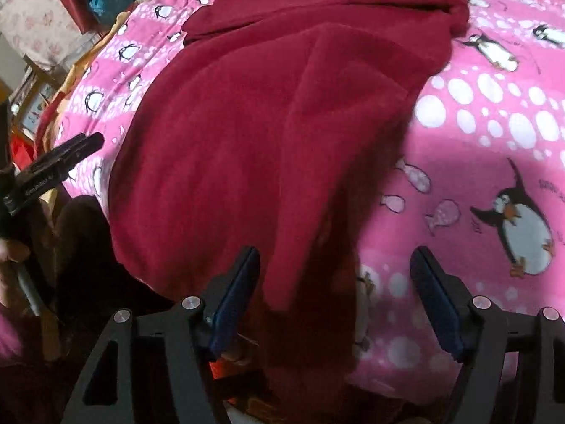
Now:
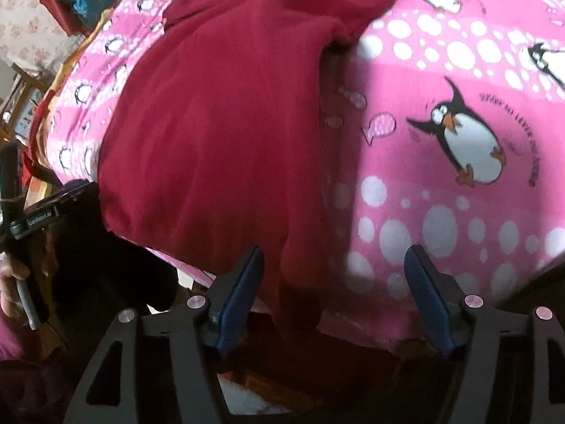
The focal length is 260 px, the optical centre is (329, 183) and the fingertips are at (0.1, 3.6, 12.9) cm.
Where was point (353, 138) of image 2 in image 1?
[415, 225]
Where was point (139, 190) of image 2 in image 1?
[156, 229]
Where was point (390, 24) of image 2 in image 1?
[450, 83]
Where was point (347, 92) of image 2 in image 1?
[407, 168]
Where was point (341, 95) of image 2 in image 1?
[400, 171]
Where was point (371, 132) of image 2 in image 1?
[434, 221]
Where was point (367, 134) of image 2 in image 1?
[430, 223]
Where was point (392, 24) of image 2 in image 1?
[453, 83]
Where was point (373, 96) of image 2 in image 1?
[437, 177]
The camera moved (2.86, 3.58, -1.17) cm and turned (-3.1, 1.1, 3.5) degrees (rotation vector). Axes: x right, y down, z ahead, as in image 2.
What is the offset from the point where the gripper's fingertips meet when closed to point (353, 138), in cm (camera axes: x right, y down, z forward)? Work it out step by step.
Match in image 1: (415, 225)
Lens distortion: small
With the camera's turn undone = (415, 225) rotated by (3.1, -1.1, -3.5) degrees = (411, 205)
Parallax in y = 205 − 138 = 67 px
Pixels from centre = 205 − 183 = 22 px
Depth = (focal length × move down − pixels from centre × move ahead) ÷ parallax = (260 × 3.58 − 22 × (-1.17)) ÷ 67 = (930.8 − (-25.74)) ÷ 67 = 956.54 ÷ 67 = 14.3 cm
Right of the camera = (x − centre x) × depth ÷ focal length = (353 − 329) × 14.3 ÷ 260 = 1.3 cm
Down from the camera = (y − centre y) × depth ÷ focal length = (138 − 183) × 14.3 ÷ 260 = -2.5 cm
From the fingertips = (right, down, depth) − fingertips = (1.3, -2.5, 14.3) − (0.1, 3.6, 12.9) = (1.2, -6.1, 1.4) cm
Between the fingers? no
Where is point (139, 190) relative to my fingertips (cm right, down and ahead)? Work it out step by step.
Match in image 1: (156, 229)
Lens distortion: too large to triangulate
Depth by eye ≈ 17.7 cm
Right of the camera ≈ -16.1 cm
Down from the camera ≈ 0.7 cm
From the fingertips = (right, down, depth) − fingertips = (-16.1, 0.7, 17.7) − (0.1, 3.6, 12.9) = (-16.2, -2.9, 4.8) cm
Between the fingers? no
